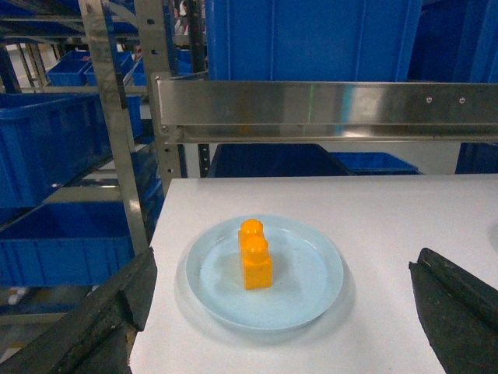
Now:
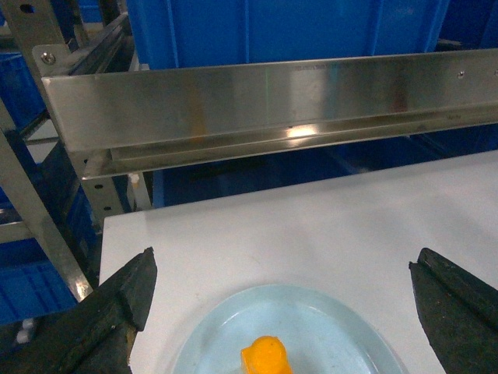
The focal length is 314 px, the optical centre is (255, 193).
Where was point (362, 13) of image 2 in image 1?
[347, 54]
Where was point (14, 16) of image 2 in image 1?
[147, 56]
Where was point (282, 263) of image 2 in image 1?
[282, 213]
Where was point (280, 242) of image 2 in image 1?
[285, 203]
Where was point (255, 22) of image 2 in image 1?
[278, 57]
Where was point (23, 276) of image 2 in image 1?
[103, 247]
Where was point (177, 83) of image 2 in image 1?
[228, 88]
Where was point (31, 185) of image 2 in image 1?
[130, 160]
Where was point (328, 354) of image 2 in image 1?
[297, 256]
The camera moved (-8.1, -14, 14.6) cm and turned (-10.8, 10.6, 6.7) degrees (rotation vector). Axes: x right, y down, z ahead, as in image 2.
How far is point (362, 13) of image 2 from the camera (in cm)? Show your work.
In image 1: (347, 54)
Lens distortion: small
Corrected for the turn = (347, 54) rotated by (10.8, -10.6, -6.7) degrees = (272, -25)
Disparity in x = 272 - 362 = -90 px
Pixels from centre = 272 - 255 = 17 px
Depth = (focal length × move right - pixels from centre × move ahead) / disparity = (314 × (-8.1) - 17 × 14.6) / (-90) = (-2543.4 - 248.2) / (-90) = -2791.6 / (-90) = 31.0 cm
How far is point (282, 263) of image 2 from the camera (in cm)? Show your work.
In image 1: (282, 213)
Lens distortion: small
Corrected for the turn = (282, 213) rotated by (10.8, -10.6, -6.7) degrees = (222, 154)
Disparity in y = 154 - 263 = -109 px
Pixels from centre = 154 - 193 = -39 px
Depth = (focal length × move down - pixels from centre × move ahead) / disparity = (314 × (-14) - (-39) × 14.6) / (-109) = (-4396 - (-569.4)) / (-109) = -3826.6 / (-109) = 35.1 cm
